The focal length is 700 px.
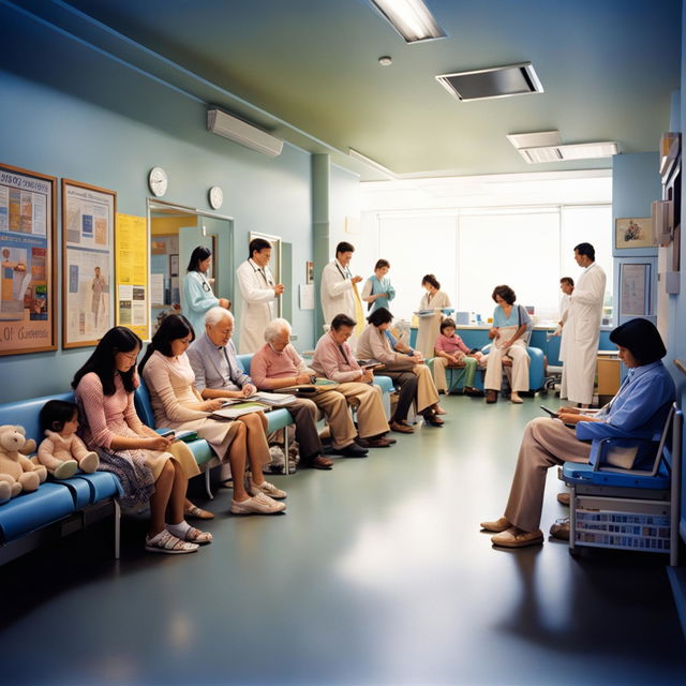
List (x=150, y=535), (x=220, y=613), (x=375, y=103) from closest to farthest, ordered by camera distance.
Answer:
(x=220, y=613) < (x=150, y=535) < (x=375, y=103)

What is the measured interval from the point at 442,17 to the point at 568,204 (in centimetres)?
839

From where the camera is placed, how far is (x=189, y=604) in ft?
9.93

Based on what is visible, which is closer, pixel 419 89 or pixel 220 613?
pixel 220 613

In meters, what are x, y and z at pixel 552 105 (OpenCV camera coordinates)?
(2.02, -2.29, 6.71)

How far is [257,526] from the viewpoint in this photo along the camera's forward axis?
409cm

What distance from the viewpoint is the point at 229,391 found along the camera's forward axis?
16.5 feet

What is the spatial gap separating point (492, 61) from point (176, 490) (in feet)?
13.1

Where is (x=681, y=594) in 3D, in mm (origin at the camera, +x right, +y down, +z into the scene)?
(1441, 1071, 2971)

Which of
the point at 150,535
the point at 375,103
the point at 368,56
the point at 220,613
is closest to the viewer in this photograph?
the point at 220,613

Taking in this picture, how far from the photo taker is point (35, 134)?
4.36 metres

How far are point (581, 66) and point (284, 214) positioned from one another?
3613 mm

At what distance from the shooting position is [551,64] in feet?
18.1

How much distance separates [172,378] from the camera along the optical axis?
14.4 ft

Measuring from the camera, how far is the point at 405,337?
31.2 ft

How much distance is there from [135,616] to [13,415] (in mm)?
1226

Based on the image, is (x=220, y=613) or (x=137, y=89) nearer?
(x=220, y=613)

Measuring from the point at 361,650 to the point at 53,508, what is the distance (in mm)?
1501

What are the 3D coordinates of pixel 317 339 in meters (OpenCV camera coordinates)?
(-0.32, -0.05, 8.99)

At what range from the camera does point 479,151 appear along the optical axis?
8.74m

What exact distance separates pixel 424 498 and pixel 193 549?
1658 millimetres

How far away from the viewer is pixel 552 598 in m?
3.08

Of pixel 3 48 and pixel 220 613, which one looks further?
pixel 3 48
